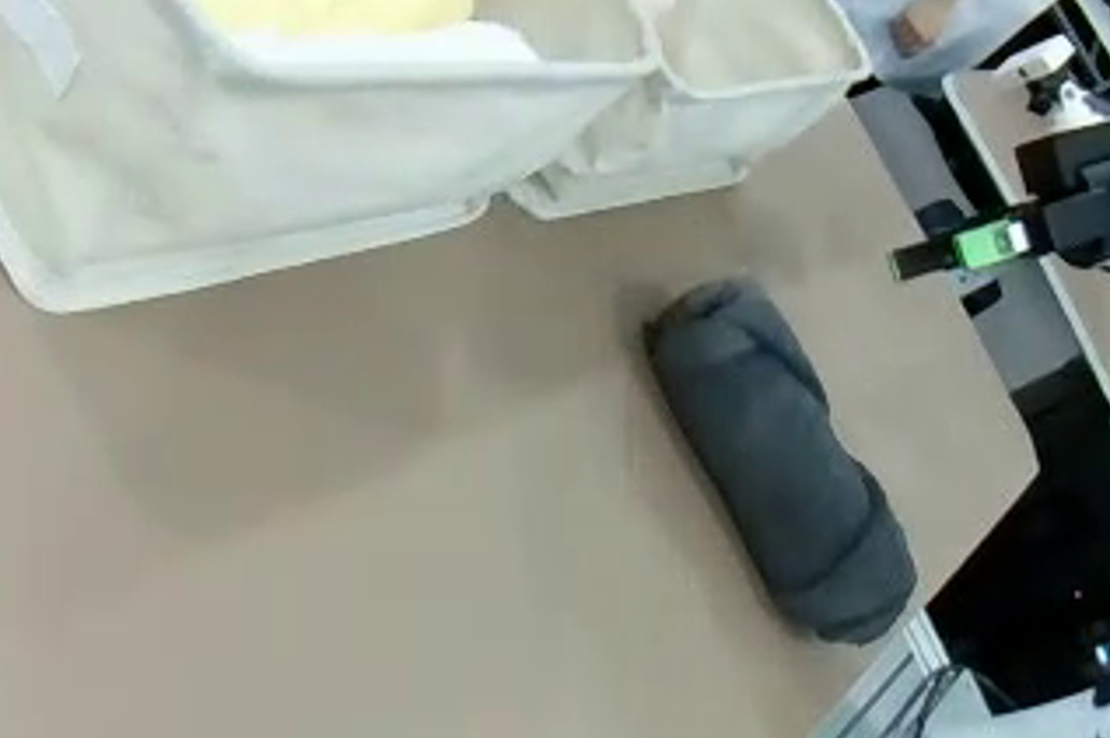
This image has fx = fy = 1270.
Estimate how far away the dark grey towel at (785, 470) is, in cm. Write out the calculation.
Actual size ≈ 21.4 cm
Edge pixels: (691, 291), (875, 638)
Size in the image = √((875 − 691)² + (638 − 291)²) = 393 px
Depth = focal length × actual size ÷ size in the image = 1270 × 21.4 ÷ 393 = 69.2 cm
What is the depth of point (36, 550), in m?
0.408
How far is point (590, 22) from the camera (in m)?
0.570
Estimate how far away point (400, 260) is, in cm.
58.7
